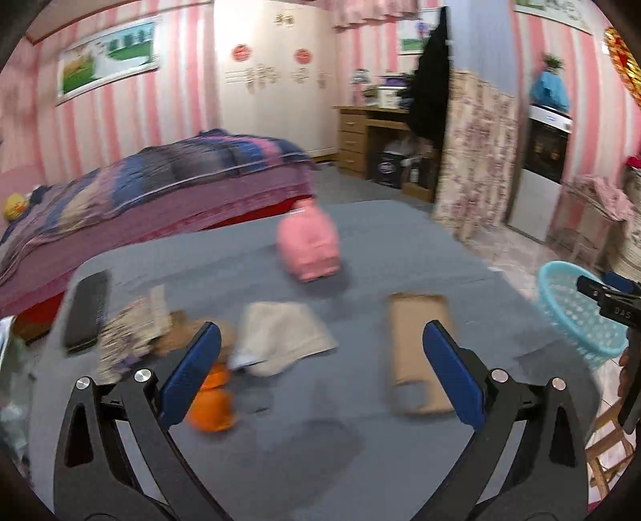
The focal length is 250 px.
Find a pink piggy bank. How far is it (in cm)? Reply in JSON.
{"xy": [305, 236], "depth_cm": 29.1}
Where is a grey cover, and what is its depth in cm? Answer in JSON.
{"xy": [317, 445], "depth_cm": 15.1}
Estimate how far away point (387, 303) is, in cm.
28.0
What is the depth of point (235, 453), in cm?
14.0
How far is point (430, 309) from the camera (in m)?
0.266
